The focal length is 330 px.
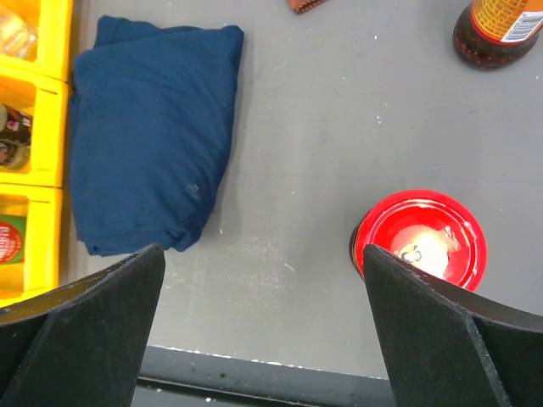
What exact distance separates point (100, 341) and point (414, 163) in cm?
29.4

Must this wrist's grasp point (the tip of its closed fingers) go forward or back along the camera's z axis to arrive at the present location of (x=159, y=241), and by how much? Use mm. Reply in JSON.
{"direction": "forward", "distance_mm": 143}

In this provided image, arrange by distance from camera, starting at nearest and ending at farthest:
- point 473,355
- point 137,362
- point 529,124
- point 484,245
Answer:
point 473,355 → point 137,362 → point 484,245 → point 529,124

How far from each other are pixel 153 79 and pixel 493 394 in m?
0.364

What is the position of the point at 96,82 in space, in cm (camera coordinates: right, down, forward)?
(-18.8, -13.3, 35.3)

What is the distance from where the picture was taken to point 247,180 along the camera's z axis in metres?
0.341

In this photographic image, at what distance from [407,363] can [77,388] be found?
92 millimetres

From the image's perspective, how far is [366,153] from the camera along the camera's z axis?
0.320 metres

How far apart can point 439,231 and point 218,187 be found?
227mm

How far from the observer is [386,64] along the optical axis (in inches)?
12.84

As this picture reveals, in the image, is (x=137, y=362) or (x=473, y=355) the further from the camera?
(x=137, y=362)

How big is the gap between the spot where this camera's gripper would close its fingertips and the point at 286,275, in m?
0.180

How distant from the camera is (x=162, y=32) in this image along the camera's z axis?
1.190 feet

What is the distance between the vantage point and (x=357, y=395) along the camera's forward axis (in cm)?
31.1

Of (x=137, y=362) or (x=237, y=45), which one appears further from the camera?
(x=237, y=45)

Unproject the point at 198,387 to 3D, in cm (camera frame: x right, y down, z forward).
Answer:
(-7.6, 18.7, 34.0)

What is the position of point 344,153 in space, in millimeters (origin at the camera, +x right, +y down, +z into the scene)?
(72, -51, 324)

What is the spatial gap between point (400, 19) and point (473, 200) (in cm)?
19.2

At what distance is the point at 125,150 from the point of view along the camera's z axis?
32.1 cm

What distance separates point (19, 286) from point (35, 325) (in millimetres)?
397

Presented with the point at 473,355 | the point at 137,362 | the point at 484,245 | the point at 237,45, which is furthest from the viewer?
the point at 237,45

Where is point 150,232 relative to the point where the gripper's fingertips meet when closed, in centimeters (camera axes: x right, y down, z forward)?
(-10.4, 0.3, 14.6)

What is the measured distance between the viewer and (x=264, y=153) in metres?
0.341

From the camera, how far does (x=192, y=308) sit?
0.337 metres

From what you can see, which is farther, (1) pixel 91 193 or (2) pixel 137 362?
(1) pixel 91 193

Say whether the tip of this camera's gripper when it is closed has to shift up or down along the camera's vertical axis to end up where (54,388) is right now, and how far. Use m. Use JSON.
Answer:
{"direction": "down", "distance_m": 0.020}

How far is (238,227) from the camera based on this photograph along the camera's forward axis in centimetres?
33.7
